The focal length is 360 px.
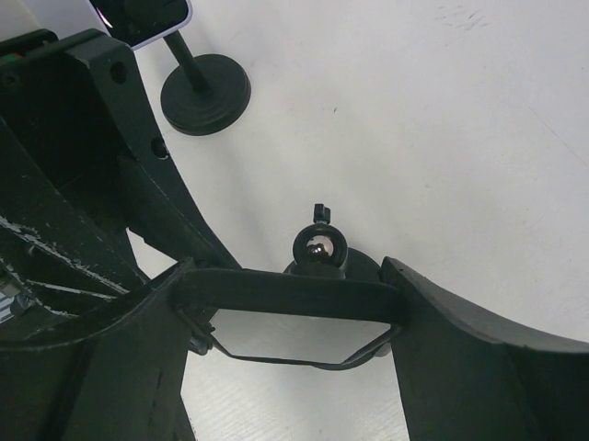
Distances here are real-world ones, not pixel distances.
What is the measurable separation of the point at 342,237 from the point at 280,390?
20.3 centimetres

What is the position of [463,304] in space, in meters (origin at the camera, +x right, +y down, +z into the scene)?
(0.045, 0.021, 0.096)

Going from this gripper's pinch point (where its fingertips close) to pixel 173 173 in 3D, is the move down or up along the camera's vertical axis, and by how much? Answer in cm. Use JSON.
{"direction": "up", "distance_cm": 4.0}

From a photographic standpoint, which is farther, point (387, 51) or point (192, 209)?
point (387, 51)

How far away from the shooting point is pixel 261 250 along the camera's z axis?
36.3cm

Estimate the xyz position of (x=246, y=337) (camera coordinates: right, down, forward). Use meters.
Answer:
(-0.018, 0.041, 0.132)

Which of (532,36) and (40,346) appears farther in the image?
(532,36)

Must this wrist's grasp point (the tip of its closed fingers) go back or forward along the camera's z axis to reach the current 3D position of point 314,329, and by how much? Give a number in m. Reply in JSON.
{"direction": "back", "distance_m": 0.031}

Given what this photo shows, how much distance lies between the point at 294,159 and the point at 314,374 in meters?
0.22

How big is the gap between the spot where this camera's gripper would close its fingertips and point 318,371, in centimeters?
20.3

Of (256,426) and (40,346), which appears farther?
(256,426)

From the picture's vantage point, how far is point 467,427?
0.248 feet

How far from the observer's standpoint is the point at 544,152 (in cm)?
35.2

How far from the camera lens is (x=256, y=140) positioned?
408 mm

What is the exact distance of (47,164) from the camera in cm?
12.4

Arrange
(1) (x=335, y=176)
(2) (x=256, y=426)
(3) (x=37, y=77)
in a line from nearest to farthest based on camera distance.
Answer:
1. (3) (x=37, y=77)
2. (2) (x=256, y=426)
3. (1) (x=335, y=176)

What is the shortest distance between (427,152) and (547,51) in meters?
0.18

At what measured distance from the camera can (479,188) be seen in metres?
0.35

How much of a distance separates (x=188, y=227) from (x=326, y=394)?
0.737 feet

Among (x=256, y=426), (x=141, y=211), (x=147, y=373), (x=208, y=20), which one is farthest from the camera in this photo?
(x=208, y=20)

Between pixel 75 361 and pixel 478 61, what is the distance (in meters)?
0.47

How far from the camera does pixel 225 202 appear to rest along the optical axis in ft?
1.27

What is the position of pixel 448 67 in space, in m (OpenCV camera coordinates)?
(0.173, -0.179, 0.402)

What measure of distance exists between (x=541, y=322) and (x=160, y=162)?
0.33m

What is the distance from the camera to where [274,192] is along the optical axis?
0.38 m

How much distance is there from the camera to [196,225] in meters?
0.16

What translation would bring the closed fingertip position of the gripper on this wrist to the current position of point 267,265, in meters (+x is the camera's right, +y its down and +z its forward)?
(-0.027, 0.023, 0.207)
